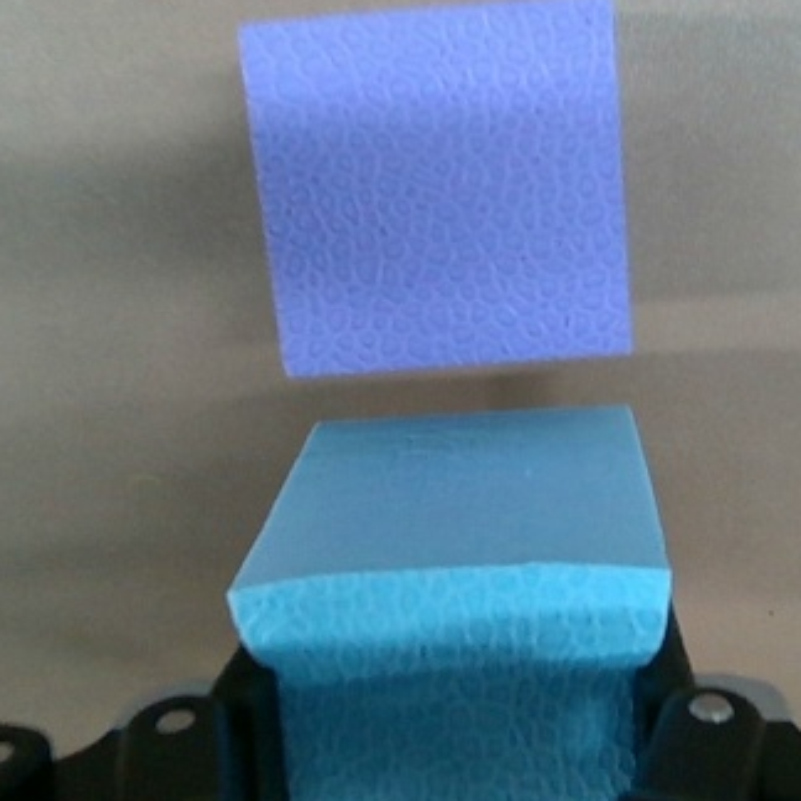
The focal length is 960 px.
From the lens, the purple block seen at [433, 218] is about 15.5 cm away.
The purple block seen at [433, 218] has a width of 5.8 cm.
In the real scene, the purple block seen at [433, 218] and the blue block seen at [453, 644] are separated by 6.5 cm, point to point.
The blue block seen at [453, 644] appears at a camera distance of 12.6 cm.
